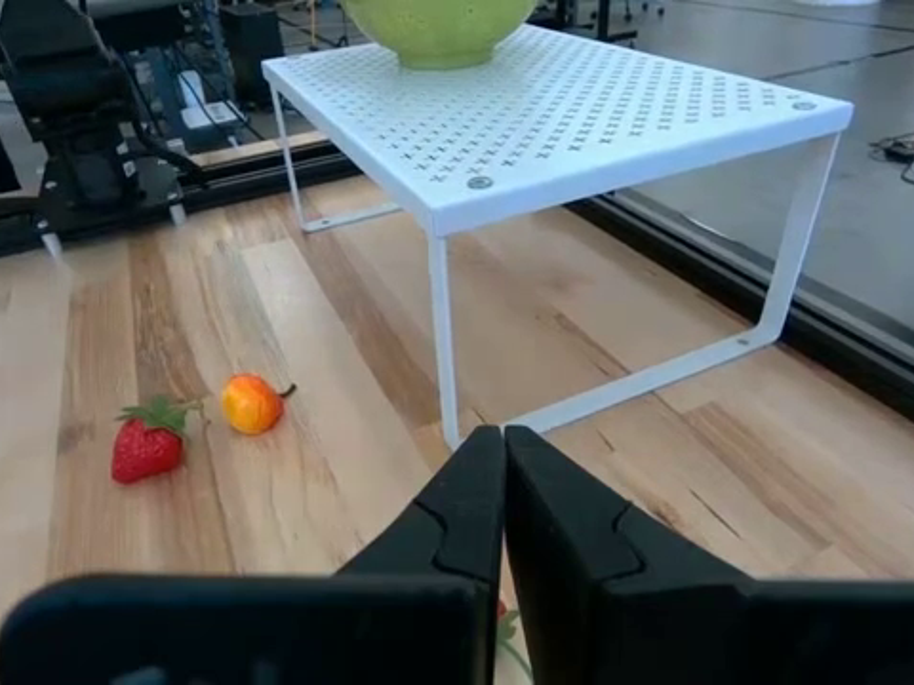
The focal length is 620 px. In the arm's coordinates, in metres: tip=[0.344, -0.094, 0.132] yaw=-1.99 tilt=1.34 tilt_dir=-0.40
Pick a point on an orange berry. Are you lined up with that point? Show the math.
Orange berry: pixel (250, 404)
Spot straight below the gripper: below the image
Gap right in the image: about -0.124 m
Gap up in the image: about 0.171 m
Image right, in the arm's axes = (cos(yaw), sin(yaw)) = (cos(-1.99), sin(-1.99)) = (-0.407, -0.913)
Image up, in the arm's axes = (-sin(yaw), cos(yaw)) = (0.913, -0.407)
Move = gap right * image right + gap up * image up = -0.124 * (-0.407, -0.913) + 0.171 * (0.913, -0.407) = (0.207, 0.044) m
Goal = tip + move = (0.344, -0.094) + (0.207, 0.044) = (0.551, -0.050) m
Distance to move = sqrt(0.207^2 + 0.044^2) = 0.212 m
Lined up (within 0.02 m)? 0.212 >= 0.02, so no
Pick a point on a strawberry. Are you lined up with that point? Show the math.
Strawberry: pixel (149, 448)
Spot straight below the gripper: below the image
Gap right in the image: about -0.168 m
Gap up in the image: about 0.141 m
Image right, in the arm's axes = (cos(yaw), sin(yaw)) = (cos(-1.99), sin(-1.99)) = (-0.407, -0.913)
Image up, in the arm's axes = (-sin(yaw), cos(yaw)) = (0.913, -0.407)
Move = gap right * image right + gap up * image up = -0.168 * (-0.407, -0.913) + 0.141 * (0.913, -0.407) = (0.197, 0.096) m
Goal = tip + move = (0.344, -0.094) + (0.197, 0.096) = (0.541, 0.002) m
Distance to move = sqrt(0.197^2 + 0.096^2) = 0.219 m
Lined up (within 0.02 m)? 0.219 >= 0.02, so no
